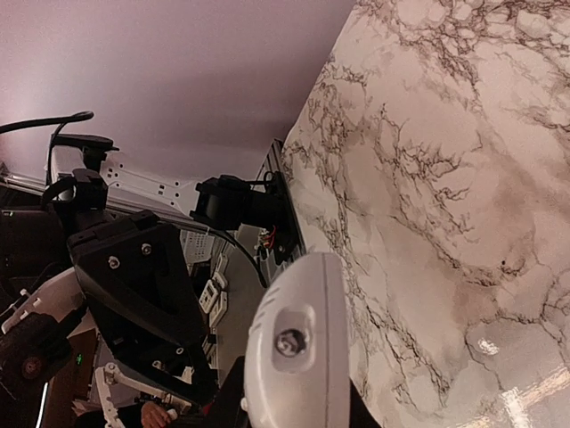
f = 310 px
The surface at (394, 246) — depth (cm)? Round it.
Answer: 28 cm.
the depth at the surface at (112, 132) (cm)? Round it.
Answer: 62 cm.
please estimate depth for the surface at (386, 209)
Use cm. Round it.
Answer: 30 cm.
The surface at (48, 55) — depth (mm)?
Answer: 469 mm.
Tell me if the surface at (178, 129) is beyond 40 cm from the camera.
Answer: Yes.
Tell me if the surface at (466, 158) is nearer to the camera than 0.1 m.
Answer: No.
